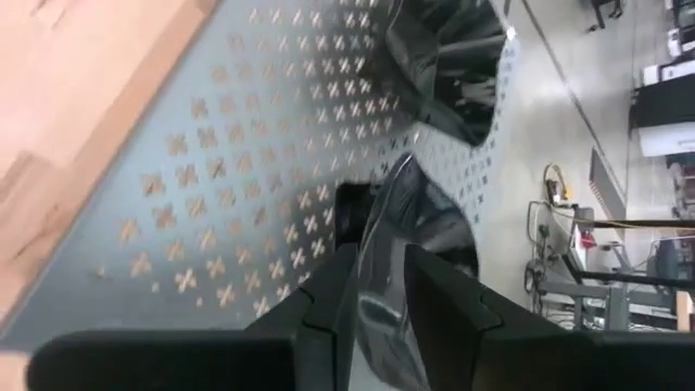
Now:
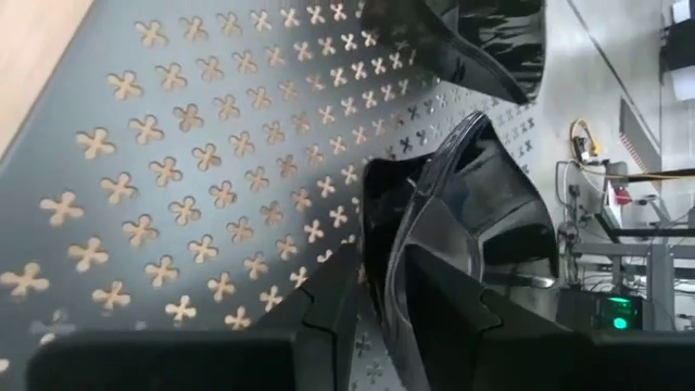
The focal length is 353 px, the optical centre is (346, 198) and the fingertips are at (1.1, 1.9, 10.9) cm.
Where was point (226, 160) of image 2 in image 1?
[229, 172]
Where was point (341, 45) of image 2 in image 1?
[344, 89]
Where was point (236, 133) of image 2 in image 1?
[240, 152]
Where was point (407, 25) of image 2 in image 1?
[392, 79]
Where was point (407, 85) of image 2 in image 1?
[391, 122]
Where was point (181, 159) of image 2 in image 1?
[199, 168]
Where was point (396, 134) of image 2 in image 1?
[378, 159]
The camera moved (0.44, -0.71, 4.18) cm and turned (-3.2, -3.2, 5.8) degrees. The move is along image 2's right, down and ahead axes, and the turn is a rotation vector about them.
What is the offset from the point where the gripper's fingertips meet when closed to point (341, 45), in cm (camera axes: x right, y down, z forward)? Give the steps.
Match in image 1: (344, 89)
Lens distortion: small
Without the rotation = (344, 89) rotated by (3.2, 3.2, -5.8) degrees = (352, 67)
Shift in y = 67 - 45 = 22 px
Pixels from centre = 67 - 198 = -131 px
Depth = (focal length * move down - pixels from centre * move ahead) / shift = (353 * (-0.71) - (-131) * 4.18) / 22 = (-250.63 - (-547.58)) / 22 = 296.95 / 22 = 13.5 cm
Right of the camera = (x - centre x) * depth / focal length = (341 - 346) * 13.5 / 353 = -0.2 cm
Down from the camera = (y - centre y) * depth / focal length = (45 - 198) * 13.5 / 353 = -5.9 cm
From the fingertips = (right, down, depth) - fingertips = (-0.2, -5.9, 13.5) - (1.1, 1.9, 10.9) = (-1.3, -7.8, 2.6) cm
Between the fingers? no
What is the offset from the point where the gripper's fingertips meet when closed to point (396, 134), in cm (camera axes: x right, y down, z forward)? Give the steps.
Match in image 1: (378, 159)
Lens distortion: small
Without the rotation = (378, 159) rotated by (3.2, 3.2, -5.8) degrees = (393, 135)
Shift in x = 393 - 396 = -3 px, too small to triangulate
Depth: about 14.5 cm
Right of the camera = (x - centre x) * depth / focal length = (396 - 346) * 14.5 / 353 = 2.1 cm
Down from the camera = (y - centre y) * depth / focal length = (134 - 198) * 14.5 / 353 = -2.6 cm
From the fingertips = (right, down, depth) - fingertips = (2.1, -2.6, 14.5) - (1.1, 1.9, 10.9) = (1.0, -4.5, 3.6) cm
Between the fingers? no
